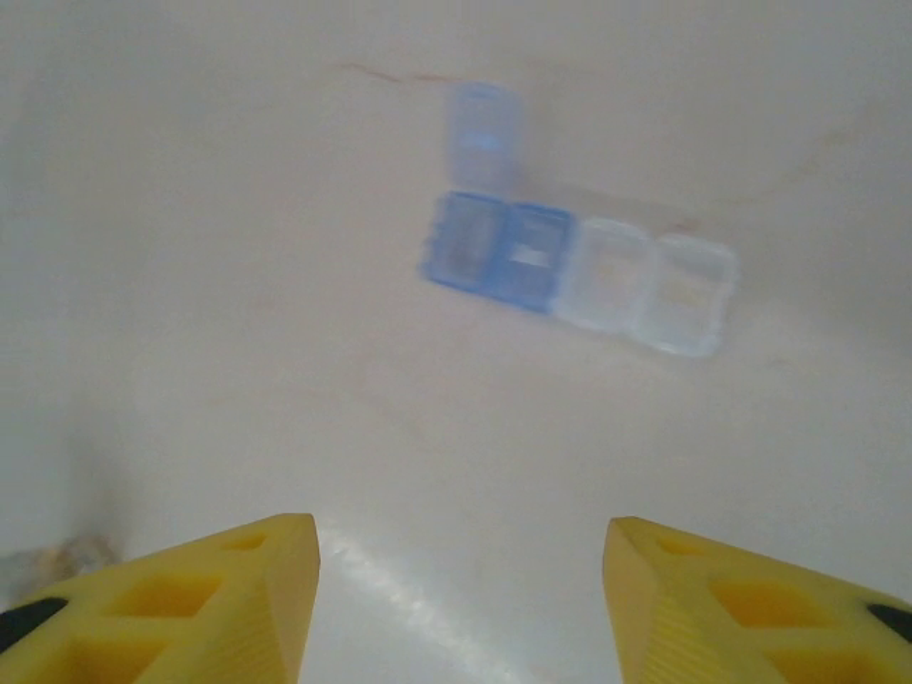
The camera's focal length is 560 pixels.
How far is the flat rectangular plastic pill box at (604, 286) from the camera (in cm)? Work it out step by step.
Actual size ≈ 4.4 cm
Edge pixels: (591, 329), (625, 224)
Size in the image = sqrt((625 - 591)^2 + (329 - 224)^2) = 110 px
Depth = focal length * actual size / size in the image = 560 * 4.4 / 110 = 22.4 cm
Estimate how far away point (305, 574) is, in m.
0.089
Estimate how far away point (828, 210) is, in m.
0.199
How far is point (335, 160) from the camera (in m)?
0.282
